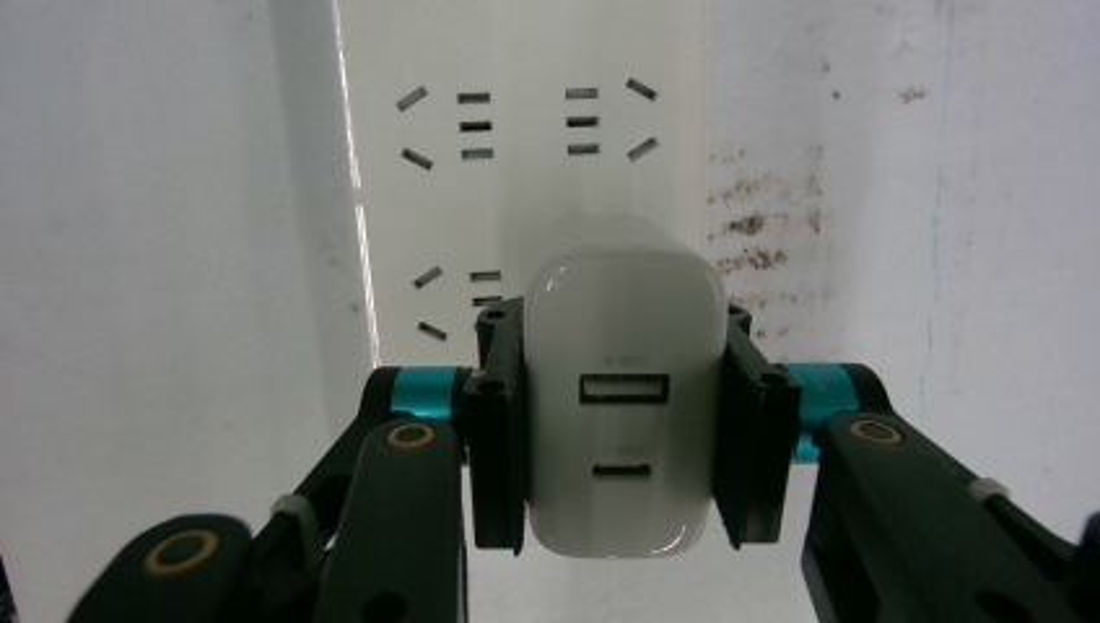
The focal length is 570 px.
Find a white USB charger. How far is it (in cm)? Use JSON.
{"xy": [623, 421], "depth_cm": 8.6}
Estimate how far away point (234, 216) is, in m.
0.16
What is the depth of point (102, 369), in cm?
16.8
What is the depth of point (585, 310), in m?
0.08
